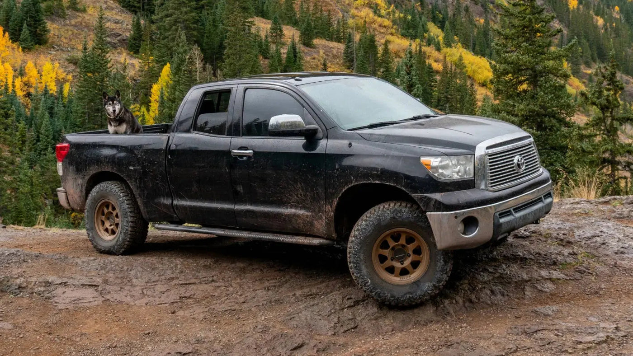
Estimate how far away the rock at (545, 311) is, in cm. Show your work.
Edge pixels: (532, 310), (558, 310)
Actual size ≈ 20.4 cm
Apparent size = 558 - 532 = 26 px
Focal length ≈ 580 px
Depth = focal length · actual size / apparent size = 580 · 20.4 / 26 = 455.1 cm
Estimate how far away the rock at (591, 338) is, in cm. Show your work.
Edge pixels: (576, 341), (607, 335)
Actual size ≈ 22.6 cm
Apparent size = √((607 - 576)² + (341 - 335)²) = 32 px
Depth = focal length · actual size / apparent size = 580 · 22.6 / 32 = 409.6 cm
